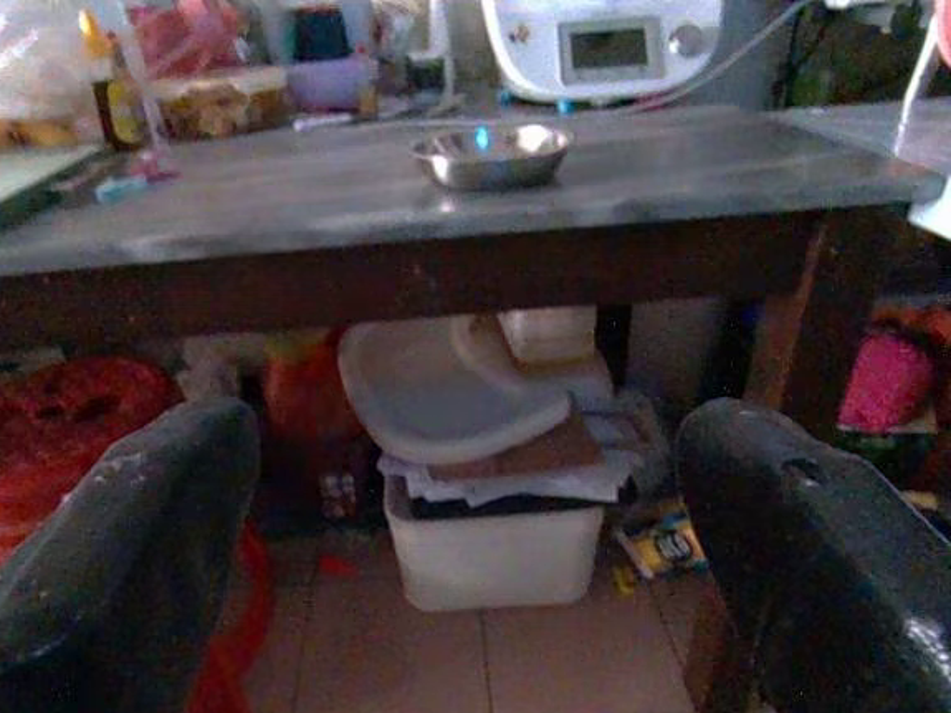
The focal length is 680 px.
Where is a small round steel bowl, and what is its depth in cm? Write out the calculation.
Location: (490, 164)
Opposite edges: (414, 157), (563, 157)
Size in pixels = 563 - 414 = 149 px
Physical size: about 11.4 cm
Depth = focal length * physical size / size in pixels = 680 * 11.4 / 149 = 52.0 cm
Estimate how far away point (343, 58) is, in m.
0.96
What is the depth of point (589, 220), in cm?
47.9
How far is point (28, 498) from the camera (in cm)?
63.6
